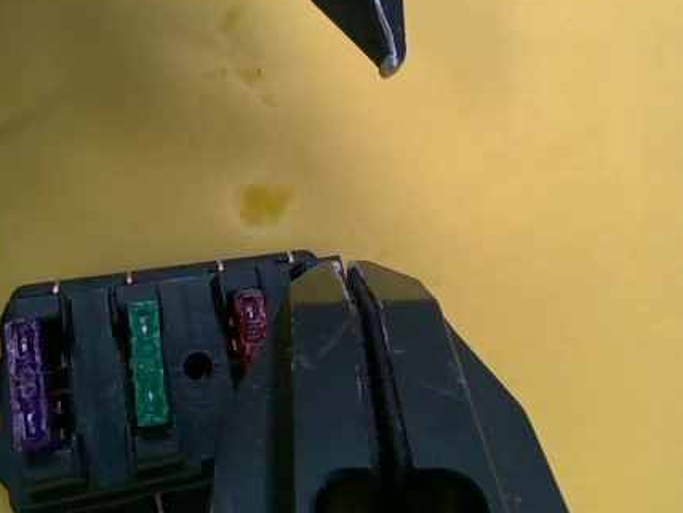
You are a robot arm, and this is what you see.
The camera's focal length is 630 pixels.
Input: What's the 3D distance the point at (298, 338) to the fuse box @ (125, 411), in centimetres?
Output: approximately 5.6 centimetres
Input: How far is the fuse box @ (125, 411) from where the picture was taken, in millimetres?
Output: approximately 111 millimetres
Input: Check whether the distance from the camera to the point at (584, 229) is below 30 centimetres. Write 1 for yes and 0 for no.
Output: 1
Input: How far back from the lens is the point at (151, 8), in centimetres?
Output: approximately 15.9 centimetres
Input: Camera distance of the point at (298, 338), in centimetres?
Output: approximately 7.1 centimetres
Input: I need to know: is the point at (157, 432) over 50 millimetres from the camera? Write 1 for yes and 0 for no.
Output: 1
